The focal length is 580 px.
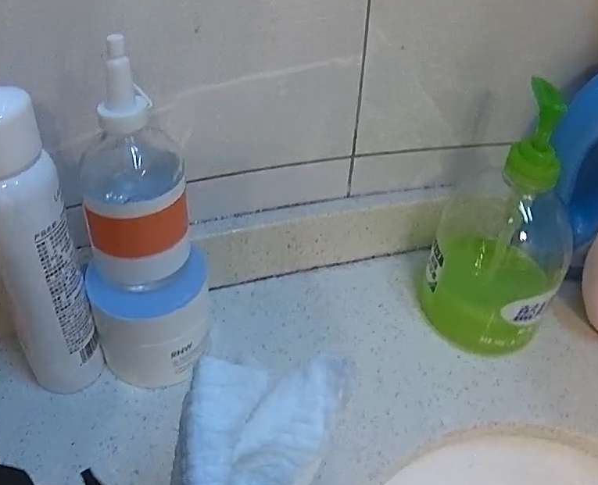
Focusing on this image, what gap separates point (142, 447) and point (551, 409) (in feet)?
0.803

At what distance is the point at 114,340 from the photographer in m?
0.295

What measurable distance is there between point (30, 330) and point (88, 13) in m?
0.161

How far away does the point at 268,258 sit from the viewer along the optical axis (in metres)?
0.379

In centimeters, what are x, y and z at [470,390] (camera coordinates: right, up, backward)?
(10.4, -8.5, -33.5)

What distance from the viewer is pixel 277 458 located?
126 millimetres

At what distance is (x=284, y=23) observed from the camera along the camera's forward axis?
11.66 inches

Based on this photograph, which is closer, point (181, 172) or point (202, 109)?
point (181, 172)

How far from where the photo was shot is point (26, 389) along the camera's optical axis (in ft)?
1.011

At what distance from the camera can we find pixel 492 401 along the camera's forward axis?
330 mm

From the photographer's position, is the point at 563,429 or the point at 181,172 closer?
the point at 181,172

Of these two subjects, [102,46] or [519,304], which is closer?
[102,46]

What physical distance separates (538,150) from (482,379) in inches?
5.59

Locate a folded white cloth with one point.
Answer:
(238,447)

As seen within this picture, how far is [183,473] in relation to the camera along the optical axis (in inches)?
4.63

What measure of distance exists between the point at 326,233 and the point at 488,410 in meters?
0.151

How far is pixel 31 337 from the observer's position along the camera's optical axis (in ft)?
0.905

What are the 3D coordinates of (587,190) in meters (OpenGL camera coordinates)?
(0.200, 0.045, -0.374)
